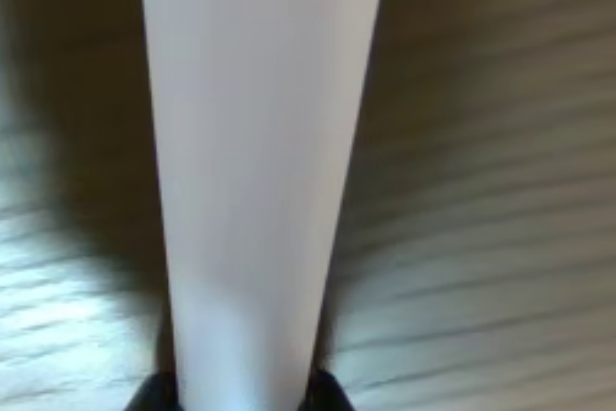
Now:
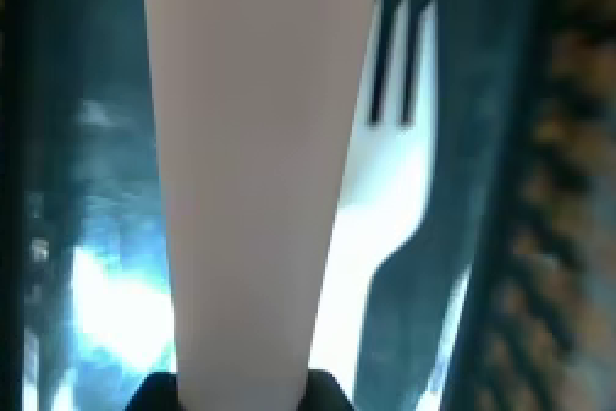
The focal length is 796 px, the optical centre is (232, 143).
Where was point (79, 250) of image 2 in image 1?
out of view
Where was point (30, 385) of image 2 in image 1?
out of view
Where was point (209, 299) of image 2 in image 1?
moved
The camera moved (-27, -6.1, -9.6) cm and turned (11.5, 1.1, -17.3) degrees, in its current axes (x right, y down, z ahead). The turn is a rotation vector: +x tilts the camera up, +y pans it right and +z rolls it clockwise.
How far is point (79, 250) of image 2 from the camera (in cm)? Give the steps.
Same point in image 1: out of view, so can't triangulate
Depth by eye: about 18.2 cm
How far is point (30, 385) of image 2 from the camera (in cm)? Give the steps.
Same point in image 1: out of view, so can't triangulate
Depth by eye: about 19.2 cm
